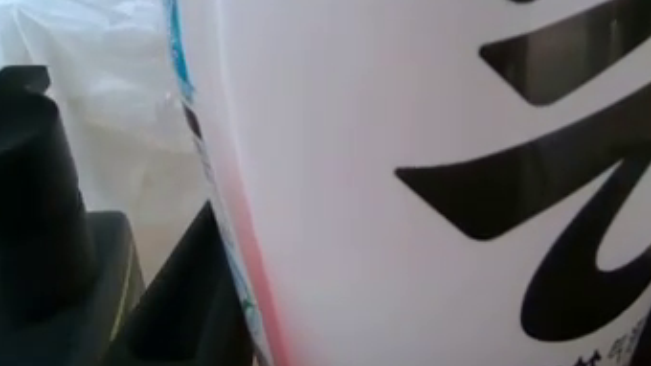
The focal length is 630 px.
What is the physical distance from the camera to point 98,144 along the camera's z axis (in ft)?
0.671

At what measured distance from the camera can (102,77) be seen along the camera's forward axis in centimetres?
19.7

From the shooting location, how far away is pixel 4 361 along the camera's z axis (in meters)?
0.103

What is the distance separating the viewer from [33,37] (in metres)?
0.185

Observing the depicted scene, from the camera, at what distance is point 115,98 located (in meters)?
0.202

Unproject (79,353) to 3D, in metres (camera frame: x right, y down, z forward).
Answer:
(-0.040, 0.028, 0.105)

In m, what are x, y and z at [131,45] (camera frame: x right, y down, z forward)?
(-0.057, -0.041, 0.195)

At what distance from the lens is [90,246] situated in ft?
0.380

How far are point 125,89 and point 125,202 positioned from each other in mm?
37

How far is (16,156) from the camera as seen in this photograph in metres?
0.096

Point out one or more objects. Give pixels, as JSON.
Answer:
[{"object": "bottle", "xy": [500, 138]}]

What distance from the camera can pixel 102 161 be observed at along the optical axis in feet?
0.676
